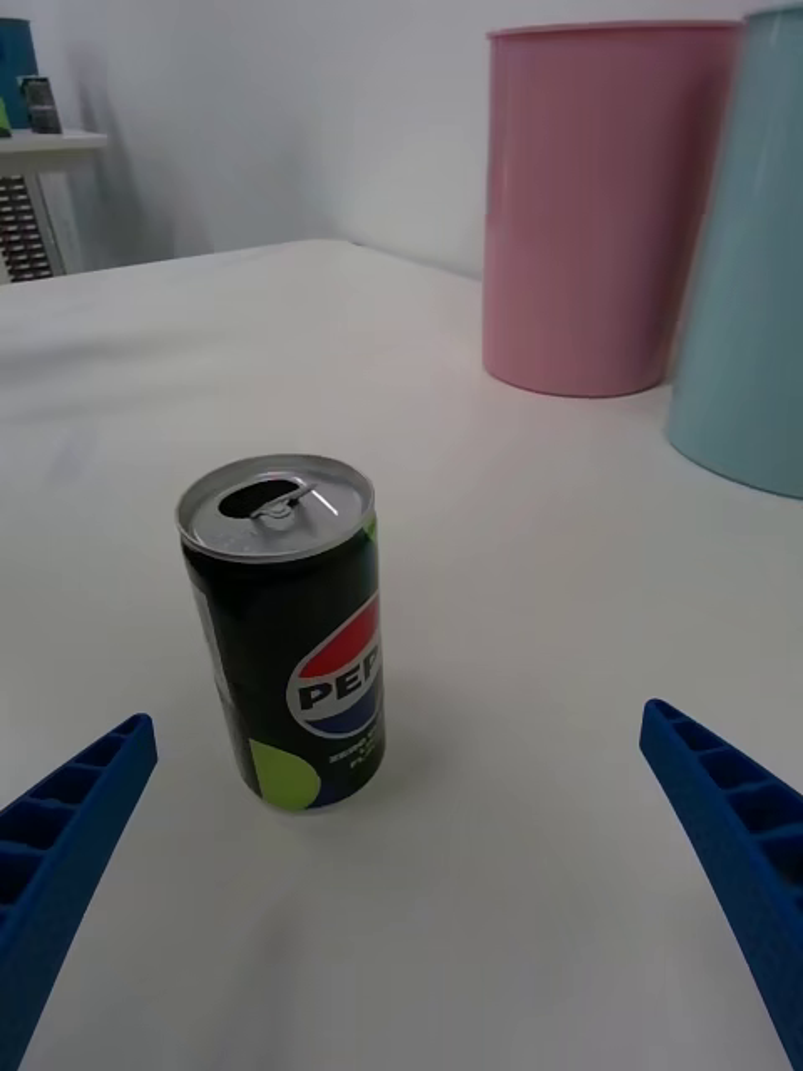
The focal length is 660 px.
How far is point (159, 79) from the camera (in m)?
1.323
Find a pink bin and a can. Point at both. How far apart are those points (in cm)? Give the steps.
Pink bin: pixel (598, 173), depth ≈ 40.2 cm
Can: pixel (285, 578), depth ≈ 15.7 cm
Difference in the image plane ≈ 28.0 cm
Depth difference = 40.2 - 15.7 = 24.5 cm
Straight-line distance = sqrt(difference in the image plane^2 + depth difference^2) = sqrt(28.0^2 + 24.5^2) = 37.2 cm
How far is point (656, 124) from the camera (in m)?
0.383
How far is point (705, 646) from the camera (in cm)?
27.4
